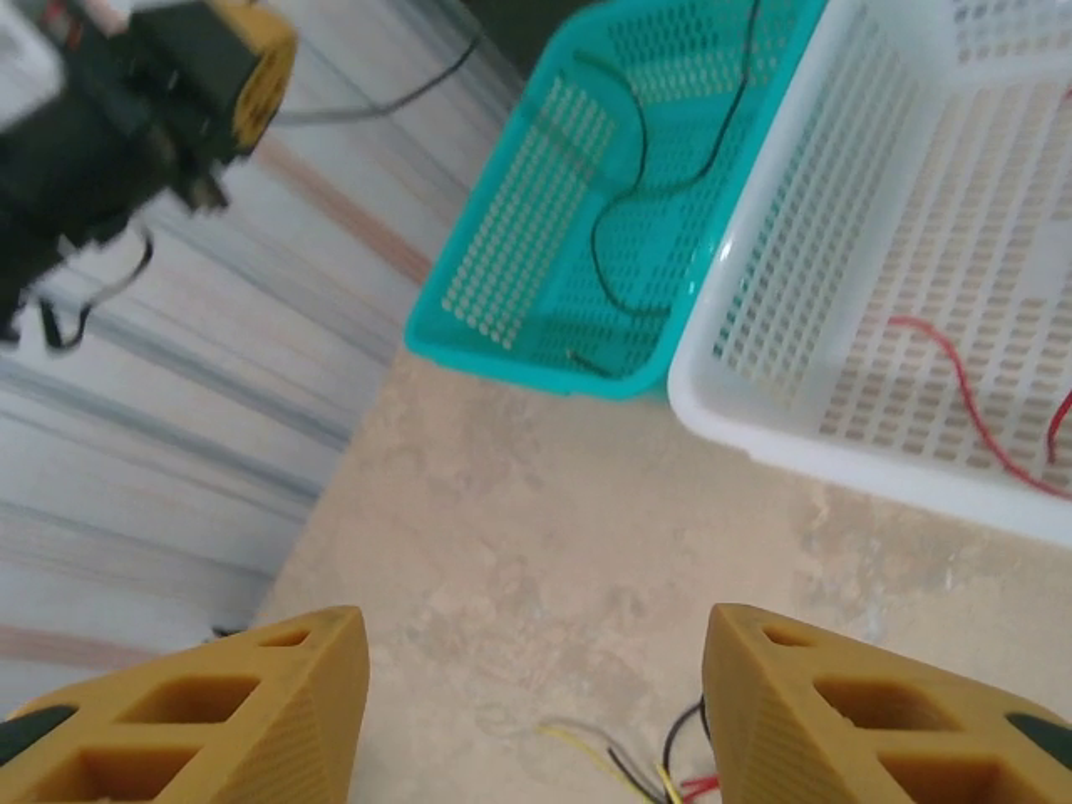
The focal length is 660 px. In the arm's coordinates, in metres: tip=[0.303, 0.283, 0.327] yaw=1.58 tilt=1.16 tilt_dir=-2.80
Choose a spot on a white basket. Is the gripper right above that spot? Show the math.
White basket: at (910, 188)
Spot straight below the gripper: (936, 772)
Error right in the picture ≈ 0.085 m (measured parallel to the ground, though from here the point appears left of the landing spot)
Error up in the picture ≈ 0.329 m
Picture right, in the arm's axes = (cos(yaw), sin(yaw)) = (cos(1.58), sin(1.58)) = (-0.009, 1.000)
Picture up, in the arm's axes = (-sin(yaw), cos(yaw)) = (-1.000, -0.009)
Move = error right * picture right + error up * picture up = 0.085 * (-0.009, 1.000) + 0.329 * (-1.000, -0.009) = (-0.330, 0.082) m
Goal = tip + move = (0.303, 0.283) + (-0.330, 0.082) = (-0.027, 0.365) m
Length of the move = sqrt((-0.330)^2 + 0.082^2) = 0.340 m
Lined up (within 0.02 m)? 0.340 >= 0.02, so no
